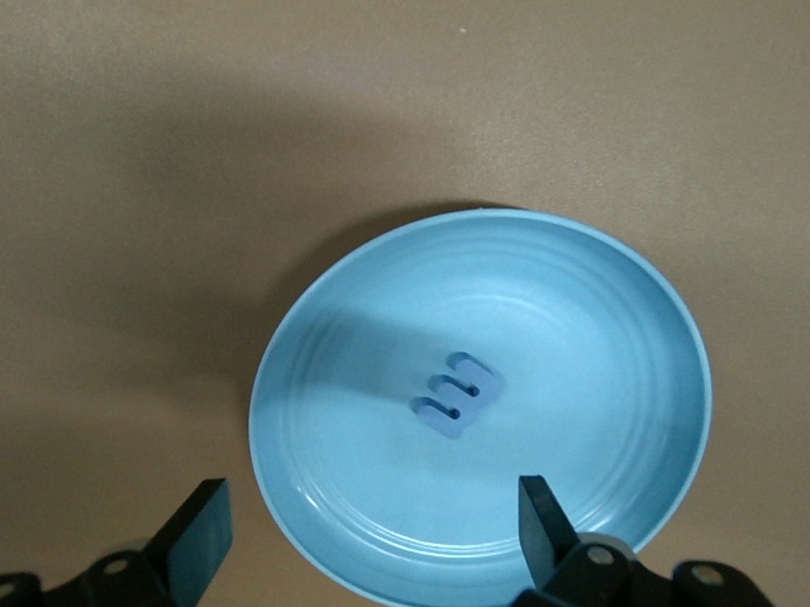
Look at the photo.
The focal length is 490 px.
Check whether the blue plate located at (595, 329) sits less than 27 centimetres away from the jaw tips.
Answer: Yes
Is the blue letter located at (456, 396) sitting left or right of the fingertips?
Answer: right
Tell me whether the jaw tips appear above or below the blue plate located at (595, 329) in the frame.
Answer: Below
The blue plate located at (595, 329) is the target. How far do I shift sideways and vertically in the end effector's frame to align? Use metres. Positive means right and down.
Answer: [0.095, -0.043]
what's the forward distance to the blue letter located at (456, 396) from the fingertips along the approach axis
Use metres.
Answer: 0.055
